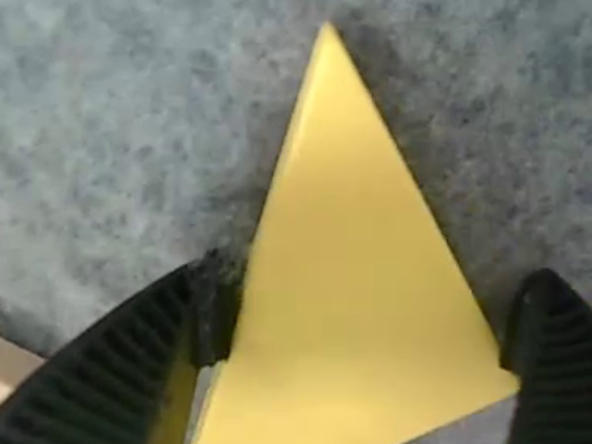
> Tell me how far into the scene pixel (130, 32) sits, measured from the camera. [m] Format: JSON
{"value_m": 0.101}
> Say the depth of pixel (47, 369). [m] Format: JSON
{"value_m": 0.093}
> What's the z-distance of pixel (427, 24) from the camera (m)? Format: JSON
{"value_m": 0.102}
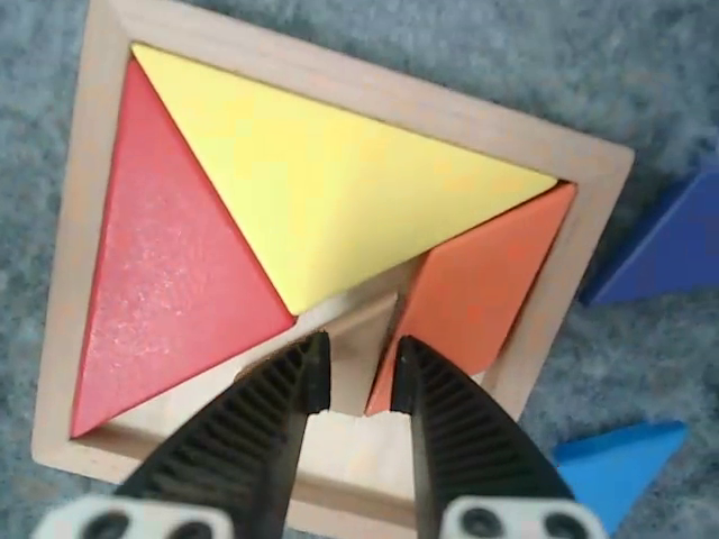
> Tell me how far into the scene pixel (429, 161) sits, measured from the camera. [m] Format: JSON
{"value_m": 0.114}
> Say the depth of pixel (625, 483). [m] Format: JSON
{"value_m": 0.136}
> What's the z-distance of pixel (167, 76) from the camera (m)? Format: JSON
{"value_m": 0.112}
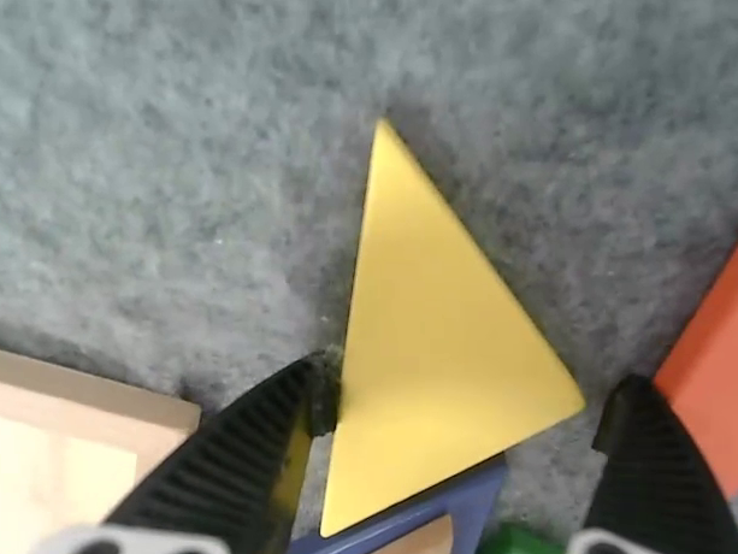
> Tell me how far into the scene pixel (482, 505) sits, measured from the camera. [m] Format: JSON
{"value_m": 0.124}
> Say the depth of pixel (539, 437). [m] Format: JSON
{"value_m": 0.124}
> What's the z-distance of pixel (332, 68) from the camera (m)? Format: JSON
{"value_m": 0.090}
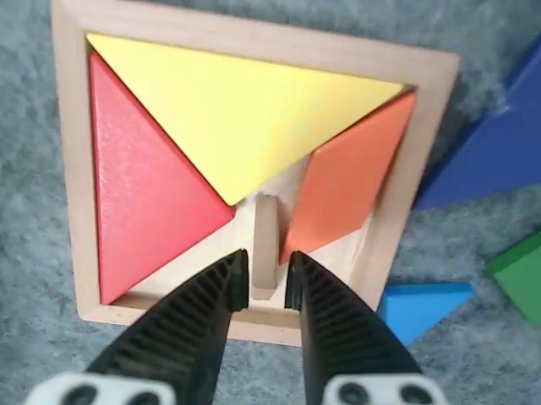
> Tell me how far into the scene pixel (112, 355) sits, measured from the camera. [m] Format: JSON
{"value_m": 0.081}
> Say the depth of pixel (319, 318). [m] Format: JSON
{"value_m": 0.095}
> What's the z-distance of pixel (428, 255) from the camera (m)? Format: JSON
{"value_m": 0.155}
